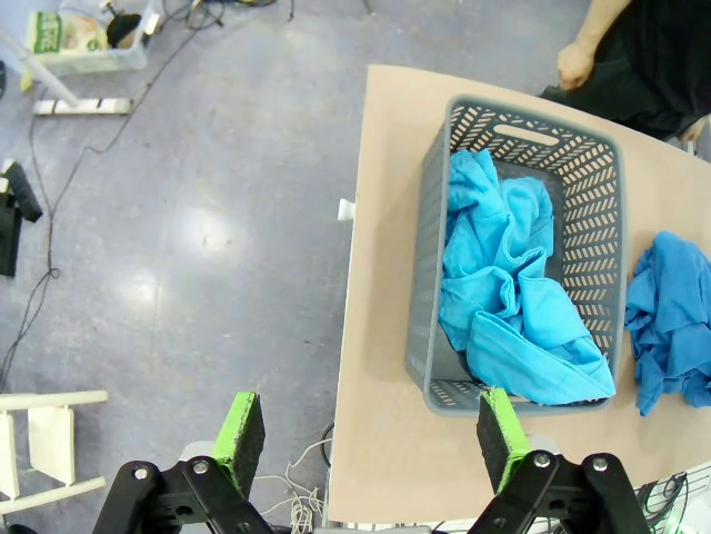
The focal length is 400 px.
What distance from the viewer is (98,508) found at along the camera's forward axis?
1.167 m

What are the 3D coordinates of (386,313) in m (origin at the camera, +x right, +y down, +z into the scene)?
(0.032, 0.052, 0.464)

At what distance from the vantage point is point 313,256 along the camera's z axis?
51.72 inches

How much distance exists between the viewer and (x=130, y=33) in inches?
48.99

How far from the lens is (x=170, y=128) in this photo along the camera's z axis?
51.43 inches

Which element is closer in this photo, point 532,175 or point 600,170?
point 600,170

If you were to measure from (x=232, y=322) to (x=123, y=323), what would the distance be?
41.0cm

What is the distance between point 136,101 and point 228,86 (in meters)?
0.381

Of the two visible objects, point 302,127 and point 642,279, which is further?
point 302,127

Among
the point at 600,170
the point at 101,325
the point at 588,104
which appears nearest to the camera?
the point at 600,170

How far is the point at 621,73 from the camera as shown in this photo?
1.982ft

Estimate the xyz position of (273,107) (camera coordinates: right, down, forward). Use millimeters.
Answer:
(-303, -572, 1343)

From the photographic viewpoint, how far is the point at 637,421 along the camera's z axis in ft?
1.624

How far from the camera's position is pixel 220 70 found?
1.339m

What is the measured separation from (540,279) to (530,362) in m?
0.084

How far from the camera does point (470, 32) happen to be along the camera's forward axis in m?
1.457

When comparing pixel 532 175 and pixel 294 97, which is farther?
pixel 294 97

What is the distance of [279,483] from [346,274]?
76.6cm

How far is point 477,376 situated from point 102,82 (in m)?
1.707

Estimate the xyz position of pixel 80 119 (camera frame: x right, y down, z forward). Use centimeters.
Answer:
(-112.1, -59.6, 127.4)

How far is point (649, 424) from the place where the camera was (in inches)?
19.59

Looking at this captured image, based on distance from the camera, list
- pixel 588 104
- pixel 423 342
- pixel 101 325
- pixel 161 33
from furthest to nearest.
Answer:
pixel 161 33 → pixel 101 325 → pixel 588 104 → pixel 423 342

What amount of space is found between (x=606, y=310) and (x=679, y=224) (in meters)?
0.327
